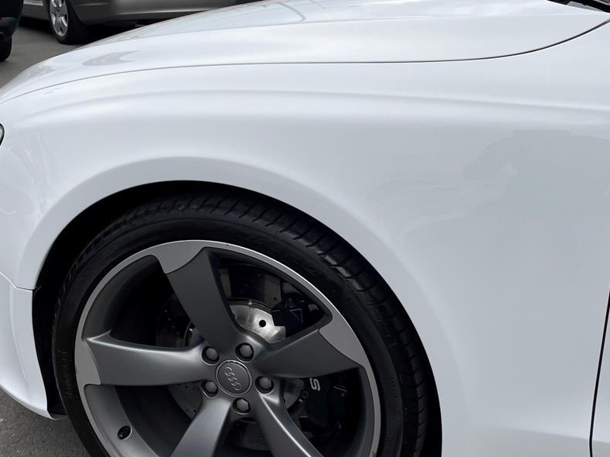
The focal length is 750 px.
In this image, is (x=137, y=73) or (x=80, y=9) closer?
(x=137, y=73)

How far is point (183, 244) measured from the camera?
4.69 ft

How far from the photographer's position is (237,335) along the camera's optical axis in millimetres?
1490

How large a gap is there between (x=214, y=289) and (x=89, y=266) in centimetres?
26

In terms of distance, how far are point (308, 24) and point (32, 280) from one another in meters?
0.79

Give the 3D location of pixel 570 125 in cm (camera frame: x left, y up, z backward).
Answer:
(-41, 16, -115)

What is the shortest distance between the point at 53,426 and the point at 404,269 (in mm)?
1269

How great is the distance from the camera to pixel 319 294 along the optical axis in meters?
1.35

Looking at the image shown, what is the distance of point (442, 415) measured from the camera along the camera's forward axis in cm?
134

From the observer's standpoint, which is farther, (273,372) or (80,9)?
(80,9)

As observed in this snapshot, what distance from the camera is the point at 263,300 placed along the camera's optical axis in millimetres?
1532

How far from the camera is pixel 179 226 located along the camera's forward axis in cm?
141

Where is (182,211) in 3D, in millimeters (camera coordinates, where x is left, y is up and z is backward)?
(230, 31, -1406)

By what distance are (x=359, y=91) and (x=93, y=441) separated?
3.25 ft

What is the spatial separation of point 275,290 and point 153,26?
36.9 inches

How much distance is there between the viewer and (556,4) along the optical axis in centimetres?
146

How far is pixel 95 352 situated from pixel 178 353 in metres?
0.18

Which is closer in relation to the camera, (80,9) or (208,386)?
(208,386)

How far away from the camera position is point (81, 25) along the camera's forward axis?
24.9 feet

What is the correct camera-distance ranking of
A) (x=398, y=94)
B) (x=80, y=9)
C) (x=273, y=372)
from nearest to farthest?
(x=398, y=94) → (x=273, y=372) → (x=80, y=9)

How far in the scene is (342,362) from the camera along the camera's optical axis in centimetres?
139

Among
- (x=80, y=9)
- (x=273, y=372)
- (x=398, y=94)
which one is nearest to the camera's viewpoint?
(x=398, y=94)

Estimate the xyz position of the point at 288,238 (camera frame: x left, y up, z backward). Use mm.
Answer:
(29, -18, -1338)
